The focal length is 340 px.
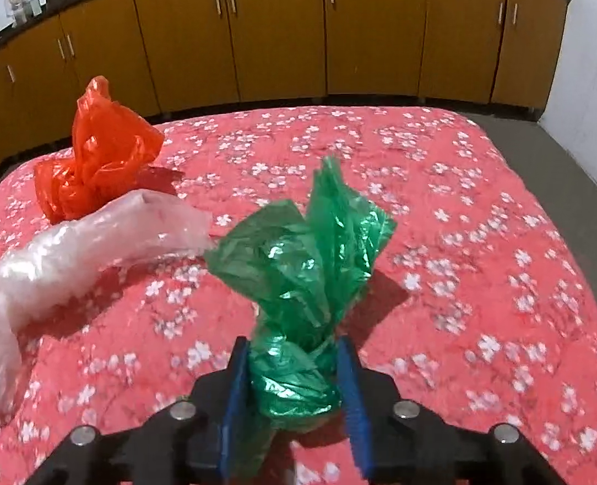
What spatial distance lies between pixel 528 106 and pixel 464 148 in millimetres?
1625

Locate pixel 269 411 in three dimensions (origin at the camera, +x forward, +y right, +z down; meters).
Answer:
(0.094, -0.009, 0.051)

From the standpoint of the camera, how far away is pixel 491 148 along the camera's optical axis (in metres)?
0.25

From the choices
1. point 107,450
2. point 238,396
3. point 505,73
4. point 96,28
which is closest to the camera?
point 107,450

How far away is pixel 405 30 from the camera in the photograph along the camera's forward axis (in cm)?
114.7

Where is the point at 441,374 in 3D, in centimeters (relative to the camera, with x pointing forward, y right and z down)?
(12.5, 6.0, 5.4)

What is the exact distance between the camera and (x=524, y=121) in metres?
1.40

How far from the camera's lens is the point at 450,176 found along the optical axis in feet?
0.72

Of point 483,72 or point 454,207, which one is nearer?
point 454,207

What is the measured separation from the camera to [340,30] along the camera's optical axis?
3.831 feet

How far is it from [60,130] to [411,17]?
1753 millimetres

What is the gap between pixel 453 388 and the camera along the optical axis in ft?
0.39

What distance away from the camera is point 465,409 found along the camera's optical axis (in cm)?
11.3

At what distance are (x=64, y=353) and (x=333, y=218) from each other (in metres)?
0.15

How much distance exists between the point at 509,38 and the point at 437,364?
1.64m

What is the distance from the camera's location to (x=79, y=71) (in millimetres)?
1182

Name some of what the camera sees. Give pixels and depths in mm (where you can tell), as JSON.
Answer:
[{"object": "clear plastic bag", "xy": [77, 269]}, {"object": "red flowered bedspread", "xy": [462, 247], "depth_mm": 173}, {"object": "knotted green plastic bag", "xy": [308, 280], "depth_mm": 110}]

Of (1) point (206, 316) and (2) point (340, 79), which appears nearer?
(1) point (206, 316)
